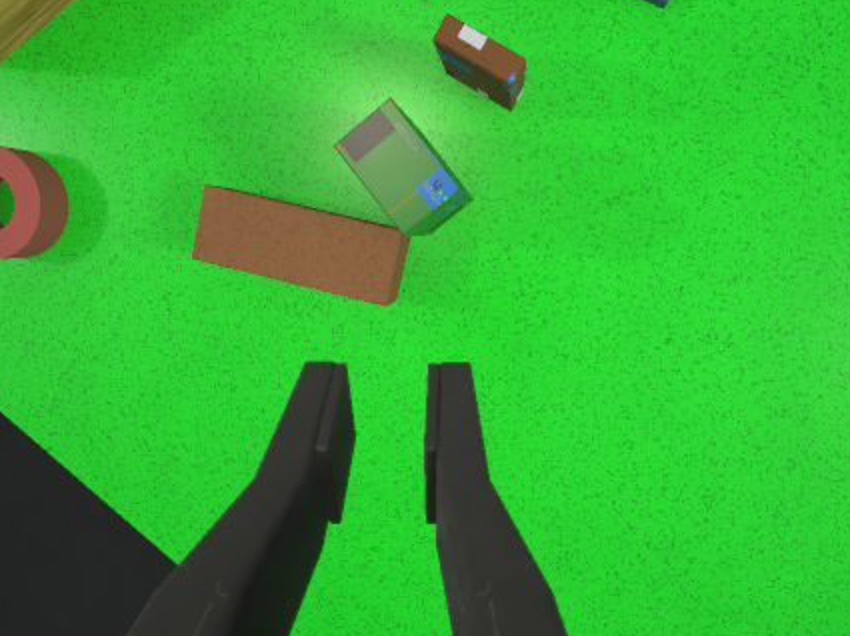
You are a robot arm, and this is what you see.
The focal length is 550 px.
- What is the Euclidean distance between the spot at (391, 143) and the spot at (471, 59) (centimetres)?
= 5.2
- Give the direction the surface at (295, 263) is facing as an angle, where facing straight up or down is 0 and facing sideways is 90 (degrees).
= 0
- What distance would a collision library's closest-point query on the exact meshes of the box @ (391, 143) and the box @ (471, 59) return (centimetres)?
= 3.1
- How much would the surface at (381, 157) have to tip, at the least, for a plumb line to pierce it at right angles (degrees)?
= 0
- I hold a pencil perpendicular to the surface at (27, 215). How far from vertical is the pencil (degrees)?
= 1
